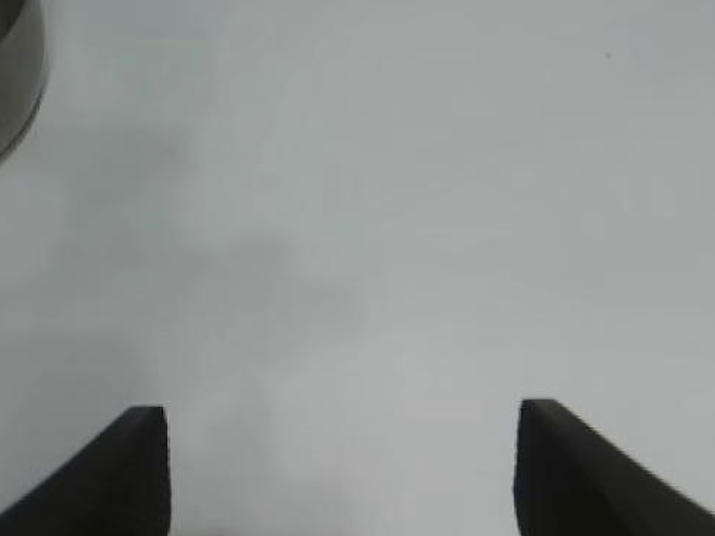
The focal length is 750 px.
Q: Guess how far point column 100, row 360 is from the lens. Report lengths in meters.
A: 0.305
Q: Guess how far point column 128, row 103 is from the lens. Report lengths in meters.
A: 0.376
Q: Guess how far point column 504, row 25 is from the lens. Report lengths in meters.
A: 0.421
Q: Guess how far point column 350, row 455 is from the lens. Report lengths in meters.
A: 0.293
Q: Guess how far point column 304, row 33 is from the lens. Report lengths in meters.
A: 0.410
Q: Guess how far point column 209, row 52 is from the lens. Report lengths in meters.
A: 0.398
